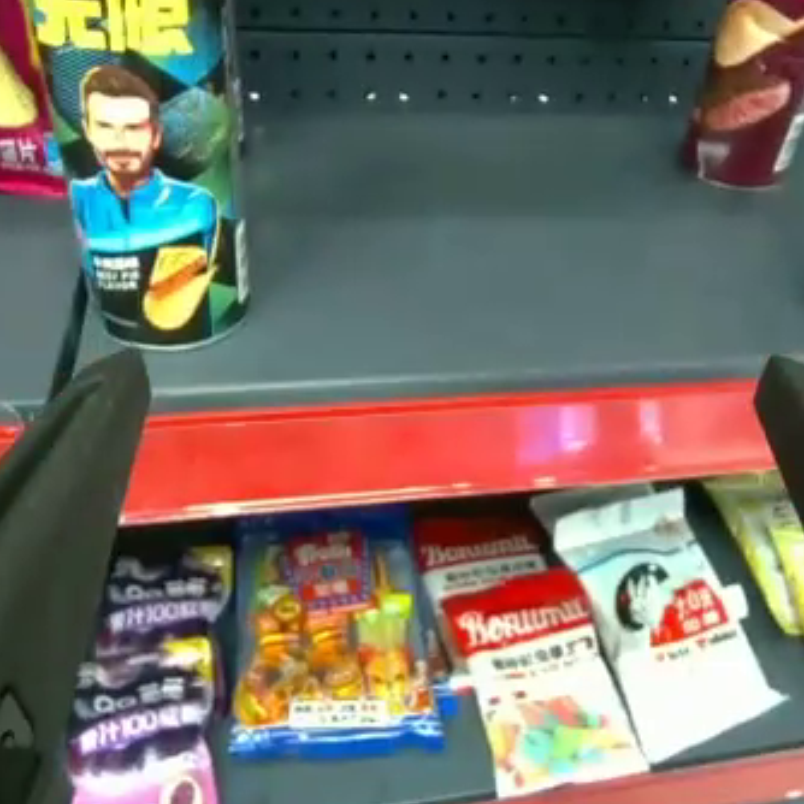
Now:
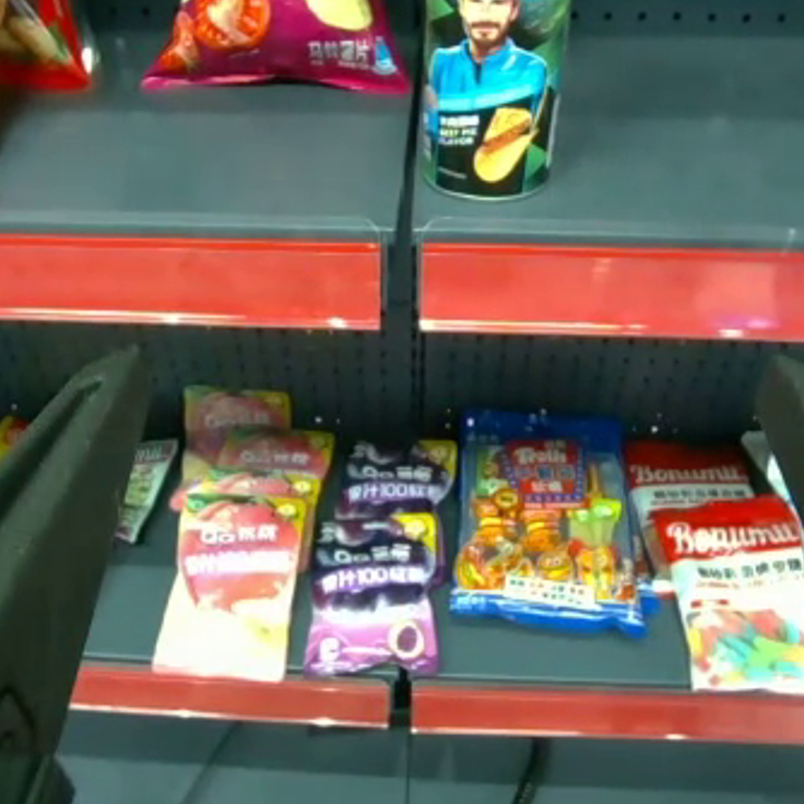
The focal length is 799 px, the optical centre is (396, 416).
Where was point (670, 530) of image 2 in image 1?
[462, 622]
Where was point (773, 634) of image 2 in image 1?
[573, 720]
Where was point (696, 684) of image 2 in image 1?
[502, 789]
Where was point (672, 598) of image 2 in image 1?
[471, 694]
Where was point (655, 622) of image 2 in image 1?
[455, 726]
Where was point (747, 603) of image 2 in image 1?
[544, 691]
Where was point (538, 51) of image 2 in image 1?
[198, 181]
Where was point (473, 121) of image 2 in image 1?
[132, 263]
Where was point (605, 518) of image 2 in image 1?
[395, 616]
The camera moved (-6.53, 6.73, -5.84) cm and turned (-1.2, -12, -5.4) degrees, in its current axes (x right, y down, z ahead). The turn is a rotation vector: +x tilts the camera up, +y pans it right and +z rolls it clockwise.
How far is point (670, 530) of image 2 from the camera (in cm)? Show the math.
Match in image 1: (462, 622)
Lens distortion: small
Corrected for the turn = (462, 622) rotated by (1.2, 12, 5.4) degrees = (615, 625)
Parallax in y = 625 − 530 = 95 px
Pixels from centre = 625 − 416 = 209 px
Depth = (focal length × move down − pixels from centre × move ahead) / parallax = (799 × 6.73 − 209 × (-5.84)) / 95 = (5377.27 − (-1220.56)) / 95 = 6597.83 / 95 = 69.5 cm
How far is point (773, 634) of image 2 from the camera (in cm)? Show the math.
Match in image 1: (573, 720)
Lens distortion: small
Corrected for the turn = (573, 720) rotated by (1.2, 12, 5.4) degrees = (726, 745)
Parallax in y = 745 − 634 = 111 px
Pixels from centre = 745 − 416 = 329 px
Depth = (focal length × move down − pixels from centre × move ahead) / parallax = (799 × 6.73 − 329 × (-5.84)) / 111 = (5377.27 − (-1921.36)) / 111 = 7298.63 / 111 = 65.8 cm
